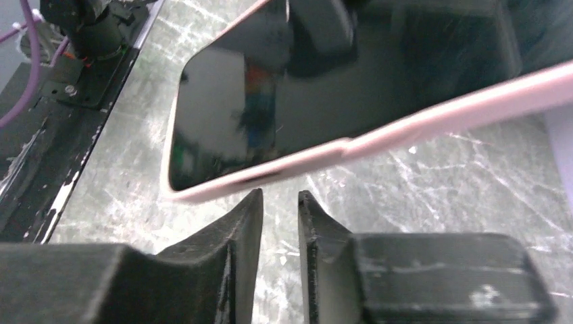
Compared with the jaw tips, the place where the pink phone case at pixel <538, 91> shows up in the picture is higher.
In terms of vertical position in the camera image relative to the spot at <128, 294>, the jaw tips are further up.
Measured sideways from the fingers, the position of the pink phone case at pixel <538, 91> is 5.3 centimetres right.
